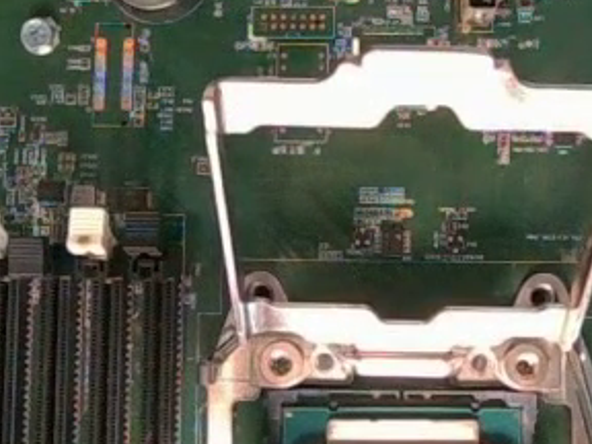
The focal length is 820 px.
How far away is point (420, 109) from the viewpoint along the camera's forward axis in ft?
0.531

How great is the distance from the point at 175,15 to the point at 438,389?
9.1 centimetres

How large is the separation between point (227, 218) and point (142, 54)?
1.54 inches

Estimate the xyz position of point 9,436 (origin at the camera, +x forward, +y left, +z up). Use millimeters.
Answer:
(165, 56, -42)

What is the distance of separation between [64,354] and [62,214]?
28 mm

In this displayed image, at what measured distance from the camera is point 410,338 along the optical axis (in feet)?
0.512

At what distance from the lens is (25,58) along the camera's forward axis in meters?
0.169

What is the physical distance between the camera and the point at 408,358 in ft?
0.511

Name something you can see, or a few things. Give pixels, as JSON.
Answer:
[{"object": "cpu cover", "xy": [418, 89]}]

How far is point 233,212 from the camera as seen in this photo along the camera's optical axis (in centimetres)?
16.4

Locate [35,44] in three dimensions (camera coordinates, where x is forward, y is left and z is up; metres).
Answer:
(0.168, 0.053, 0.037)

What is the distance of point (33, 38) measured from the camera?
0.552 ft

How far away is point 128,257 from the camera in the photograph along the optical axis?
0.161m

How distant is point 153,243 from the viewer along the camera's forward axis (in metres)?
0.153

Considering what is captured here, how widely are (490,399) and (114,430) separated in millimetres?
73
